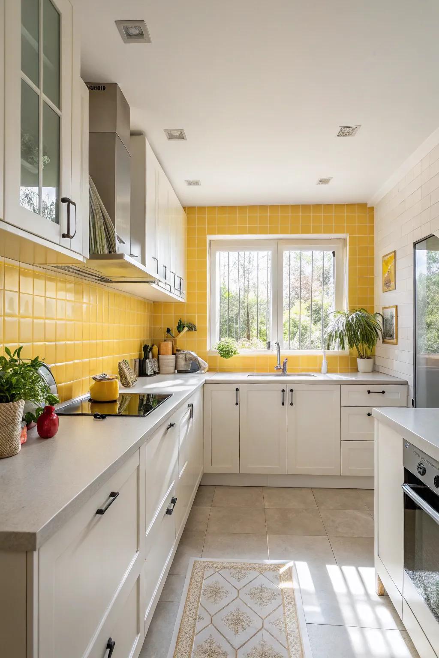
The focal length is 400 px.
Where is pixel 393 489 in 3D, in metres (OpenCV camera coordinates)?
(0.73, 0.68, 1.67)

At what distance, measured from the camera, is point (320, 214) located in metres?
3.86

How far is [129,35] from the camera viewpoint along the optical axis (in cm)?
164

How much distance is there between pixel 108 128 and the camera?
6.19ft

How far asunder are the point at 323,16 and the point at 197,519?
2.80m

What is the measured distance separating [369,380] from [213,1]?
2.66 m

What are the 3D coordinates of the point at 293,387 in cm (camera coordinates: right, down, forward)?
(60, 48, 325)

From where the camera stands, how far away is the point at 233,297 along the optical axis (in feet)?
13.4

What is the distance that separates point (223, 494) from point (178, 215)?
7.70ft

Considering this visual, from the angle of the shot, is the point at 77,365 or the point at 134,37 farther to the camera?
the point at 77,365

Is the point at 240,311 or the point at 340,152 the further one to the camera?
the point at 240,311

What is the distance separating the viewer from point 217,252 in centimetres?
408

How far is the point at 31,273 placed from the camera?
1.69 meters

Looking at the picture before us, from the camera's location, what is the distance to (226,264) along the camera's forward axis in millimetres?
4086

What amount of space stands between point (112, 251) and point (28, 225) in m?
0.68

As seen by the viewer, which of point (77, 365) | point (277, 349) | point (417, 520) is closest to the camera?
point (417, 520)

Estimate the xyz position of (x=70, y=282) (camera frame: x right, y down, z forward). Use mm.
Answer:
(-775, -244, 2057)

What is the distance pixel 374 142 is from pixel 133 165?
5.11ft

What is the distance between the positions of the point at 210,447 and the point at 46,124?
2661mm

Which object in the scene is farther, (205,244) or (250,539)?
(205,244)

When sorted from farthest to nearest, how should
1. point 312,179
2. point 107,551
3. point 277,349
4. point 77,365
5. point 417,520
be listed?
point 277,349, point 312,179, point 77,365, point 417,520, point 107,551

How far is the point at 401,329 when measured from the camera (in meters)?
3.14

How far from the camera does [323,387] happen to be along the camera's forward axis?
3.24 m
